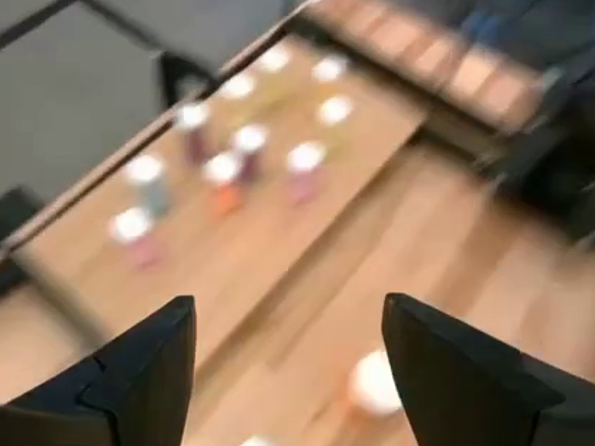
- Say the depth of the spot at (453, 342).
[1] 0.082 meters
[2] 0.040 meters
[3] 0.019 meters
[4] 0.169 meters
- [1]
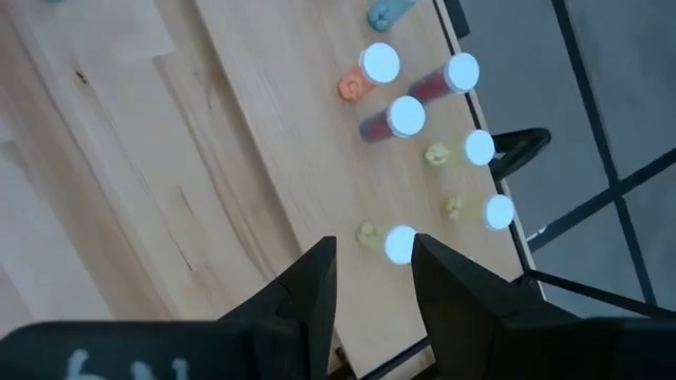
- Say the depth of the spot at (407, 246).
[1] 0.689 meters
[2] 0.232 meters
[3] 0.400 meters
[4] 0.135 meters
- [2]
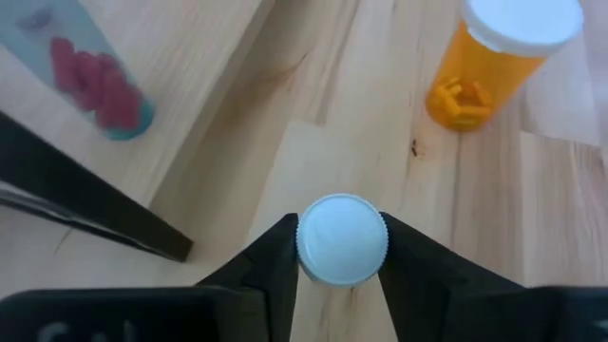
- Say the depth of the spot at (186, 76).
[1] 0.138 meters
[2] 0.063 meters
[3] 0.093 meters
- [1]
